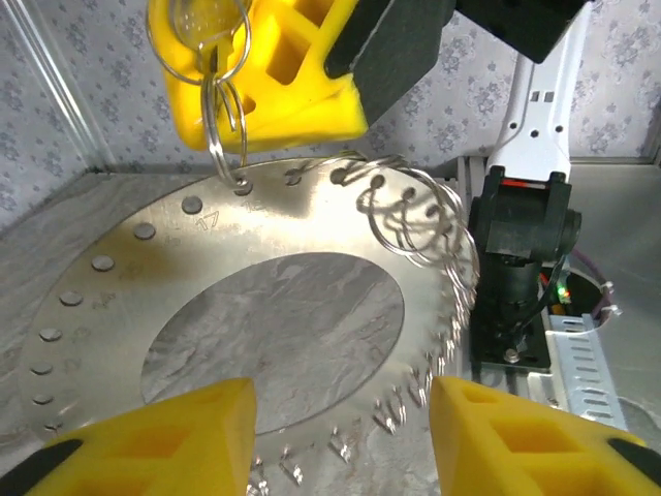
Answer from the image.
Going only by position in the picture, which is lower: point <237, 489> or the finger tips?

point <237, 489>

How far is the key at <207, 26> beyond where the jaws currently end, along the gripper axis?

about 18 mm

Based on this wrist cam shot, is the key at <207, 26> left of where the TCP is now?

yep

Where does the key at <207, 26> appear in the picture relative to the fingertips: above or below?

above

